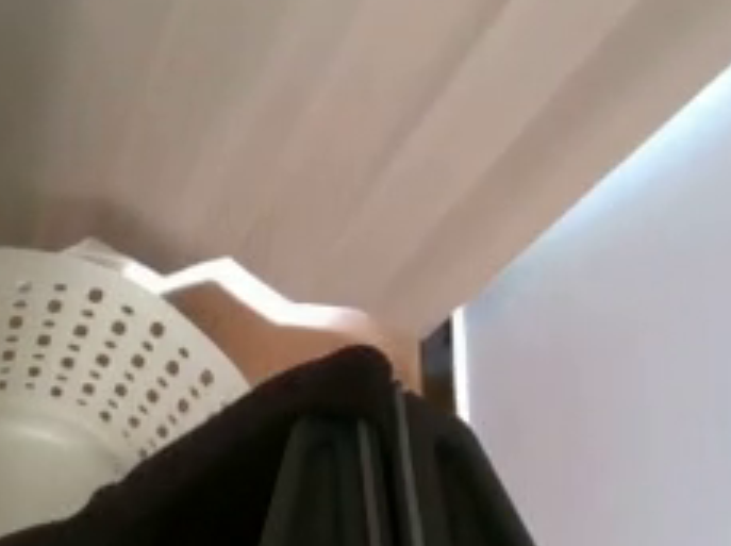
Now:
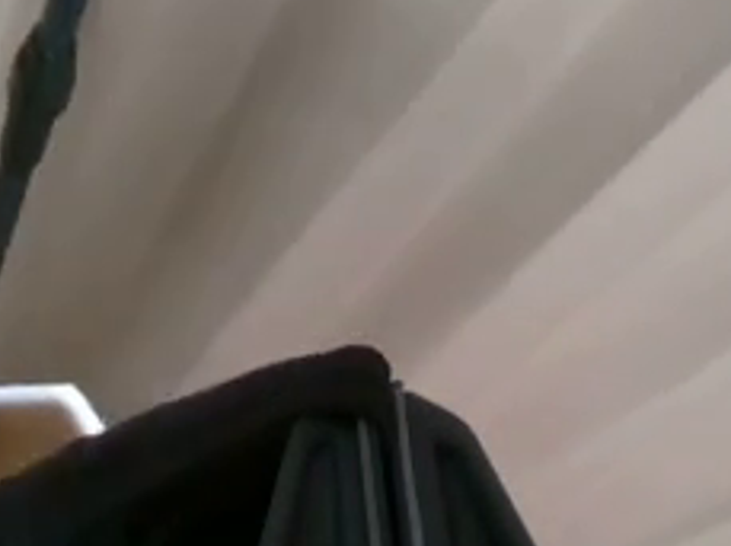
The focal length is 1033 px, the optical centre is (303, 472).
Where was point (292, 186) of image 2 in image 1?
out of view
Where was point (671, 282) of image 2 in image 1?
out of view
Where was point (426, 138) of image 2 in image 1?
out of view
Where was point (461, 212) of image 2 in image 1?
out of view
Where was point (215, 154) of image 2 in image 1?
out of view
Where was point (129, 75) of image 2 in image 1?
out of view
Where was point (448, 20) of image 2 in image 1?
out of view
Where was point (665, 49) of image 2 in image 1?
out of view
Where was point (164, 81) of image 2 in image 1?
out of view
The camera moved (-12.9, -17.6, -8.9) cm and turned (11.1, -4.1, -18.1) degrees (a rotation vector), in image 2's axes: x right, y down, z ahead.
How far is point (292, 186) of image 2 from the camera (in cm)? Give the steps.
Same point in image 1: out of view, so can't triangulate
Estimated depth ≈ 91.8 cm
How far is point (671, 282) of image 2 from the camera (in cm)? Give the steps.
Same point in image 1: out of view, so can't triangulate
Estimated depth ≈ 85.1 cm
